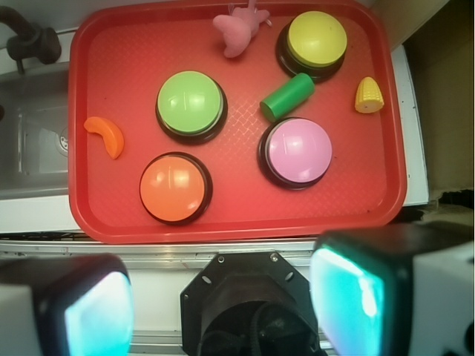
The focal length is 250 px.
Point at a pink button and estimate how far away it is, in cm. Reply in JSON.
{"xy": [298, 152], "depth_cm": 27.4}
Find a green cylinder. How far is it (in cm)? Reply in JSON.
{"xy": [289, 97], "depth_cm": 28.0}
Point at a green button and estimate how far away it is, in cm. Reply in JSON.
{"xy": [191, 104], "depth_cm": 27.5}
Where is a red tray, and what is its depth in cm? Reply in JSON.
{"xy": [386, 148], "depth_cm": 30.2}
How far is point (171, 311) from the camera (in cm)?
29.4
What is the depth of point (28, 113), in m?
0.312
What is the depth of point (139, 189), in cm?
28.2
